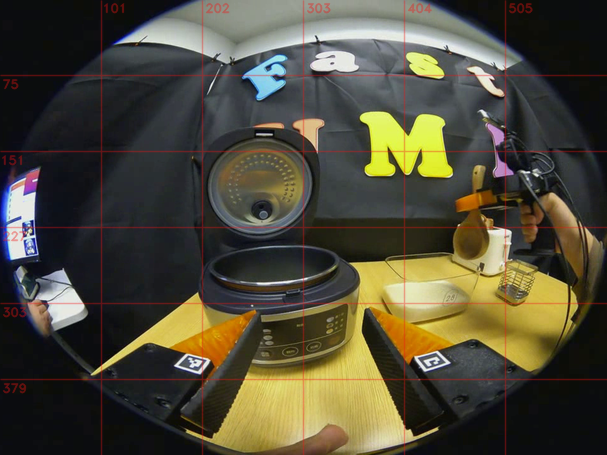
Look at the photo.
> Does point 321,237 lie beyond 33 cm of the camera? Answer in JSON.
{"estimate": true}
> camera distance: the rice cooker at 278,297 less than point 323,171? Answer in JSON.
{"estimate": true}
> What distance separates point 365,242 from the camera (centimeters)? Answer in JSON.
{"estimate_cm": 64.6}
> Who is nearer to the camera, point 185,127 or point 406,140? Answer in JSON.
{"estimate": "point 406,140"}
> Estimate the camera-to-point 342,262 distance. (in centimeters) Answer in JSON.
{"estimate_cm": 28.1}
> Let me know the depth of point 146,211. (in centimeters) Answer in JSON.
{"estimate_cm": 58.5}
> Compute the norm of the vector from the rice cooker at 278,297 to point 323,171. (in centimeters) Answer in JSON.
{"estimate_cm": 55.3}
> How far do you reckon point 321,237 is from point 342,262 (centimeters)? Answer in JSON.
{"estimate_cm": 38.5}
